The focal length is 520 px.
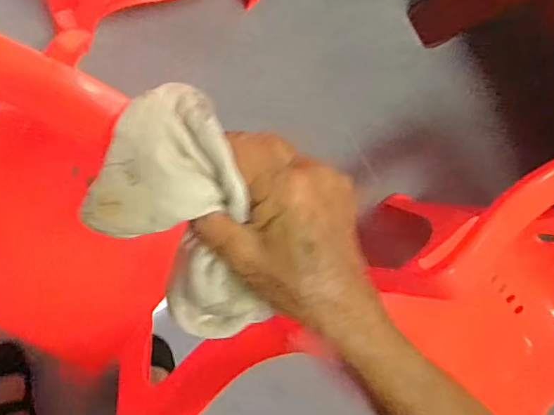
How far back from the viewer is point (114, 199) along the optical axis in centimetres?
27.5

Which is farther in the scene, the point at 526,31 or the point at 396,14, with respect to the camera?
the point at 396,14

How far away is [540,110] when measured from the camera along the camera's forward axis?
114.9 cm

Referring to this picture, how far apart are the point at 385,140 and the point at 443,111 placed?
0.470ft

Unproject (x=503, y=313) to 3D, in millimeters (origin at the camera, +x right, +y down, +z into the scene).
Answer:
(393, 195, 1072)

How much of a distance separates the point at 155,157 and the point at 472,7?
3.750 ft

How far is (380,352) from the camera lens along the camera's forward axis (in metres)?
0.280

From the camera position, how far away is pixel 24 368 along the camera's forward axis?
982 millimetres

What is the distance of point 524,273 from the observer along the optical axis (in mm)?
1037

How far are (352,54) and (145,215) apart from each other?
47.21 inches

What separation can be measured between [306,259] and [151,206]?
86 mm

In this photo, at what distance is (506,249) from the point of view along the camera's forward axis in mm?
1000

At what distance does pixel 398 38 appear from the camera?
133.1cm

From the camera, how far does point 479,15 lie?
1227 millimetres

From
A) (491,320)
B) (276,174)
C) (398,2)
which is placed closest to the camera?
(276,174)

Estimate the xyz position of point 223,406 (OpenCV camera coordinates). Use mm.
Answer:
(-114, 397, 1036)

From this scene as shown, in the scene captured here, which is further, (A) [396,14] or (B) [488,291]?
(A) [396,14]

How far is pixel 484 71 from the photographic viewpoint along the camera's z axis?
126.1 cm

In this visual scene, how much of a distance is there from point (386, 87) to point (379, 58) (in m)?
0.071

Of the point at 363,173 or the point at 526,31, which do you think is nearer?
the point at 526,31

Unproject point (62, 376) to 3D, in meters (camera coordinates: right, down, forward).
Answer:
(-0.396, 0.312, 0.898)

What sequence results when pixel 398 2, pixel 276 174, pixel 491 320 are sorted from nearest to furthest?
pixel 276 174 → pixel 491 320 → pixel 398 2

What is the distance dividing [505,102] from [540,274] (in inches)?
15.00
